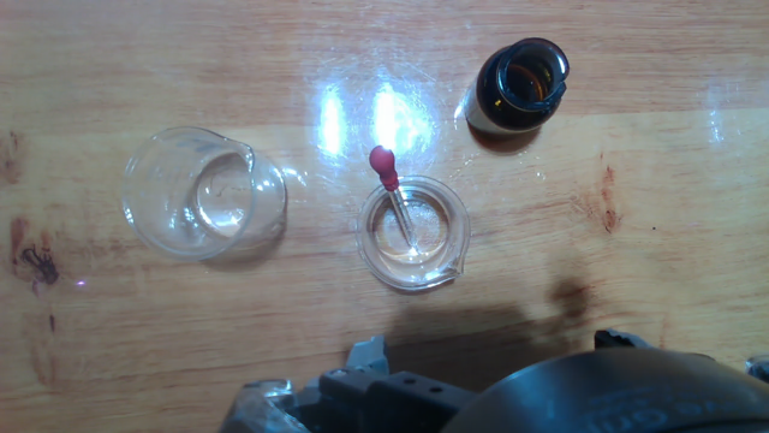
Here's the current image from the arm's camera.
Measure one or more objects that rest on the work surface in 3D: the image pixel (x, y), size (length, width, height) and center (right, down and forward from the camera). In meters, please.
1. brown glass bottle: [522, 84]; [0.052, 0.049, 0.102]; [0.082, -0.081, 0.370] m

